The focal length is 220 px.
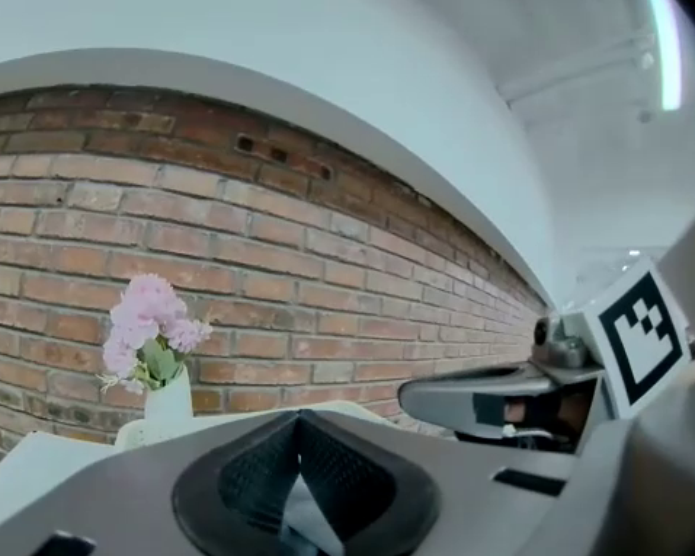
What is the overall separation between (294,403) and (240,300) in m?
0.25

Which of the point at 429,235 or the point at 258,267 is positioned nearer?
the point at 258,267

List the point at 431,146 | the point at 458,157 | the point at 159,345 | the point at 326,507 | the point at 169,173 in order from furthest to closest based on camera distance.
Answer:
the point at 458,157 → the point at 431,146 → the point at 169,173 → the point at 159,345 → the point at 326,507

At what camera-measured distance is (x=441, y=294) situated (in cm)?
74.3

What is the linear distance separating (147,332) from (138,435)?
4.98 inches

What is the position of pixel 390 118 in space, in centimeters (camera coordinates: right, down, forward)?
(10.5, -34.6, 44.3)

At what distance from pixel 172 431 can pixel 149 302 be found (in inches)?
6.53

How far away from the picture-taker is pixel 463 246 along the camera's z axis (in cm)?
85.5

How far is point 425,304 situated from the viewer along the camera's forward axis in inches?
27.00

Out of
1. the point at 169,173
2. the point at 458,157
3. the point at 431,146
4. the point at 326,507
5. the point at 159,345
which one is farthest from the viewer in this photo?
the point at 458,157

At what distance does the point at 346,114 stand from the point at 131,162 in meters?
0.41

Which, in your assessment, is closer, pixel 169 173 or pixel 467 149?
pixel 169 173

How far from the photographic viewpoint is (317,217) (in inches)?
18.81

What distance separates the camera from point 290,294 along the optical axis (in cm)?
42.8

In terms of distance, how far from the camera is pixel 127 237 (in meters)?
0.26

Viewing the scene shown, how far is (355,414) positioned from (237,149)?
0.55 m

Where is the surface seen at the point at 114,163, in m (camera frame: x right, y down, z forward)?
(-0.397, -0.230, 0.239)

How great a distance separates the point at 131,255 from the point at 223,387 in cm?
29.5

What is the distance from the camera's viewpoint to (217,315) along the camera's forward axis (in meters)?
0.34

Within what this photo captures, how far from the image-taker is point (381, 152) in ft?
1.59

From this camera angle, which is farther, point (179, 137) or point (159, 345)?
point (179, 137)

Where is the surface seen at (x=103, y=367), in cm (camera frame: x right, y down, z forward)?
(-40.4, 14.1, 20.7)

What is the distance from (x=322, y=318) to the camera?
0.47 m
